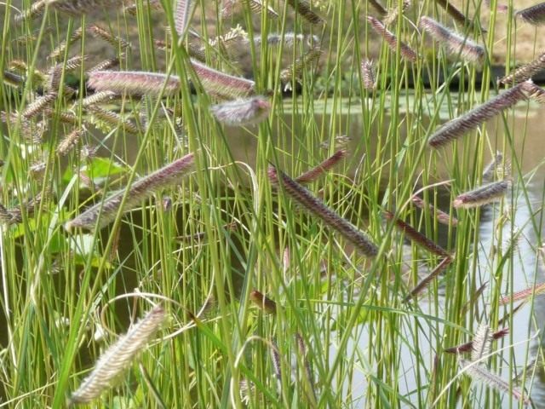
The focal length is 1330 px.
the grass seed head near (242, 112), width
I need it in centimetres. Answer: Around 0.7 centimetres, I'd say.
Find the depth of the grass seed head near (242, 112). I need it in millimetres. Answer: Maybe 348 millimetres.
